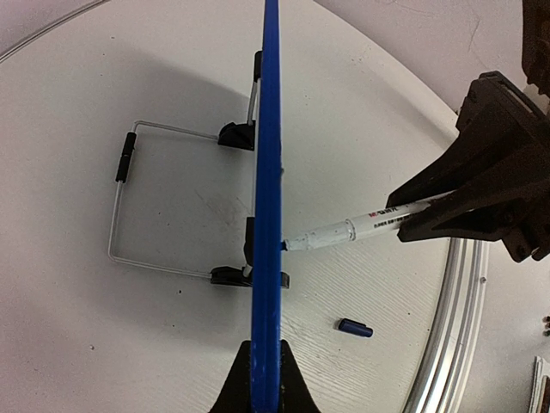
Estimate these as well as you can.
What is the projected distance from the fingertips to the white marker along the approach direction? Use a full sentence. Moving straight along its axis, the tool tip reaches the level of the white marker after 1.7 in.
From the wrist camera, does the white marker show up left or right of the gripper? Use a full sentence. Horizontally, the white marker is offset from the gripper to the right.
